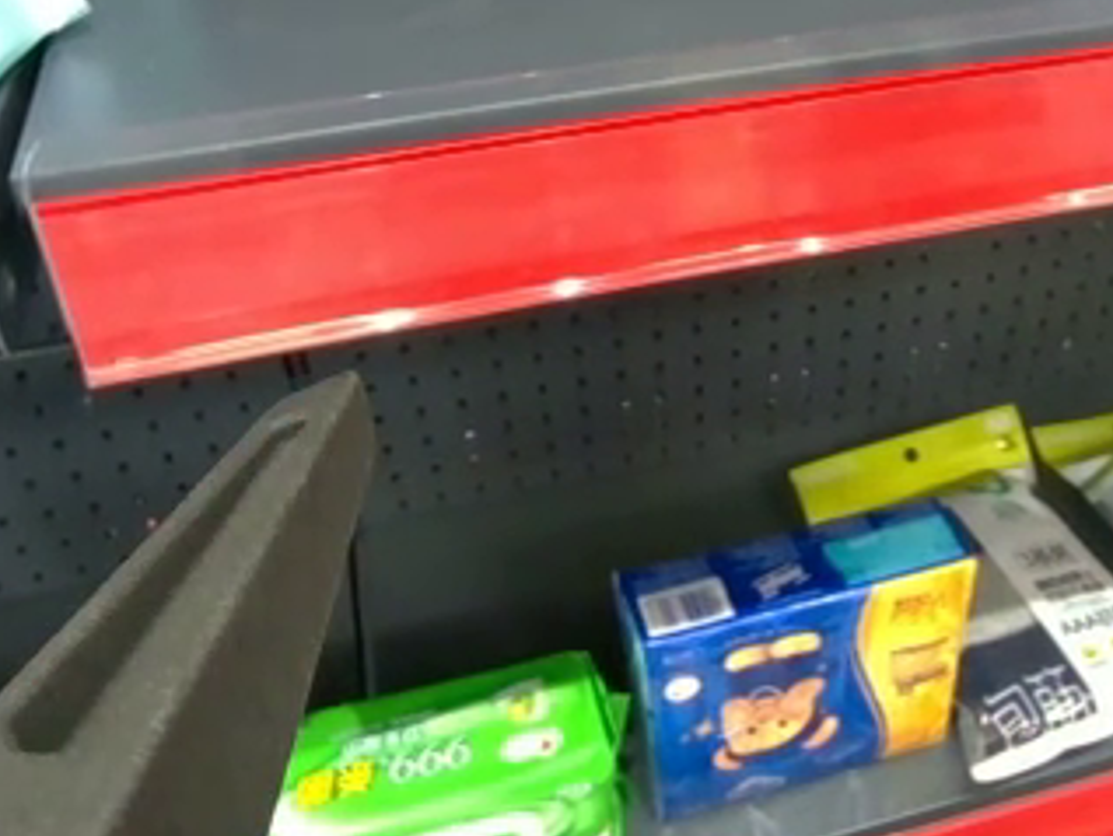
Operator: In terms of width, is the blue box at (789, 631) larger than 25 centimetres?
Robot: nope
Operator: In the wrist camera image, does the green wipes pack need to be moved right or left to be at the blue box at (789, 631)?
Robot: right
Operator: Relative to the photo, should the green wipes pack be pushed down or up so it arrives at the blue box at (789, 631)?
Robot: up
